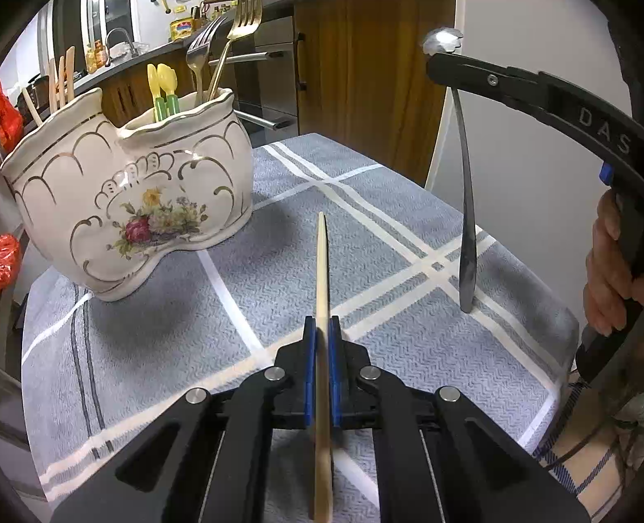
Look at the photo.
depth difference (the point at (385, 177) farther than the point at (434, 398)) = 16.0 cm.
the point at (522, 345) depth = 11.5 cm.
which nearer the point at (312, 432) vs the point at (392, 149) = The point at (312, 432).
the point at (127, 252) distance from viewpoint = 12.4 cm.
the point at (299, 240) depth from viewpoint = 17.5 cm.
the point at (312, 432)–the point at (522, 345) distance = 13.5 cm.
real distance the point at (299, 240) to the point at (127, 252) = 11.9 cm.
